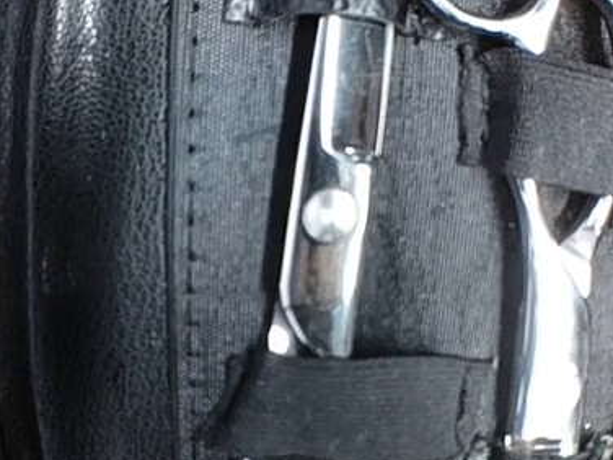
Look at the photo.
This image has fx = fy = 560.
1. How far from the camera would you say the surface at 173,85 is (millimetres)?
75
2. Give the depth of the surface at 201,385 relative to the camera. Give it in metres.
0.084
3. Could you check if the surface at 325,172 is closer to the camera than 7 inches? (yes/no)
yes
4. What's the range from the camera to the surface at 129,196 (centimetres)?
7.8
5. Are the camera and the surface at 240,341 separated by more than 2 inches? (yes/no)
yes
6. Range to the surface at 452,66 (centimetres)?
7.8
